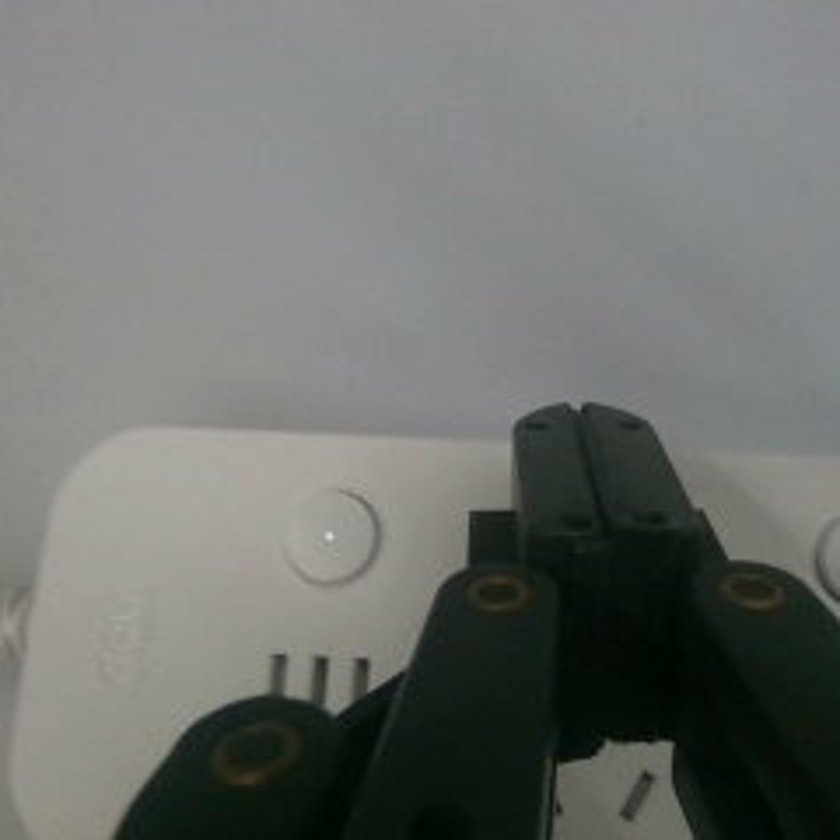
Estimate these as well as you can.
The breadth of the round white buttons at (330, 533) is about 1.5 centimetres.
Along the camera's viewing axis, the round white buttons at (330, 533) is 11.9 centimetres out.
